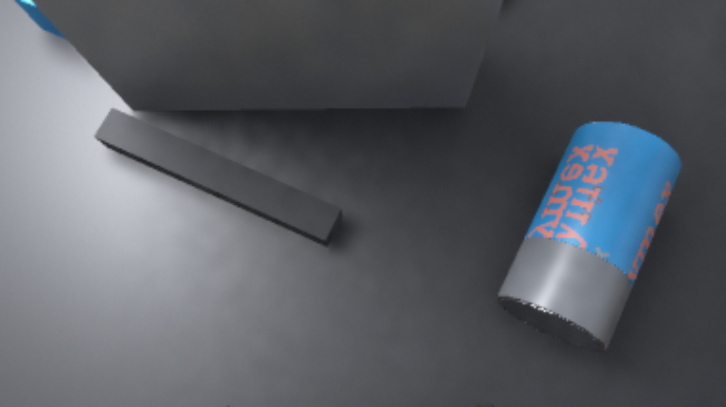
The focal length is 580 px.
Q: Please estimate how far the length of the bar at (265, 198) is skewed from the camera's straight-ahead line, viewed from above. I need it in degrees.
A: 62°
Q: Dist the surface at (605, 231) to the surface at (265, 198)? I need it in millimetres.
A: 103mm
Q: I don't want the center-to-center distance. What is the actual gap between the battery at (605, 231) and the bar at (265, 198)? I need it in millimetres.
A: 55mm
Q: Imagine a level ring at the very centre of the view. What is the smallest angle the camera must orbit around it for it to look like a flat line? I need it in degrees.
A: 74°
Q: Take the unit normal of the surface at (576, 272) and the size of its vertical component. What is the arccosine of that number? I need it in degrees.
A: 8°
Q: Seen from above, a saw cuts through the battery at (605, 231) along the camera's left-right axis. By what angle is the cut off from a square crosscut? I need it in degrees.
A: 32°
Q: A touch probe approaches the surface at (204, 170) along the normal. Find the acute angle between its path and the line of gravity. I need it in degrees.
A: 0°
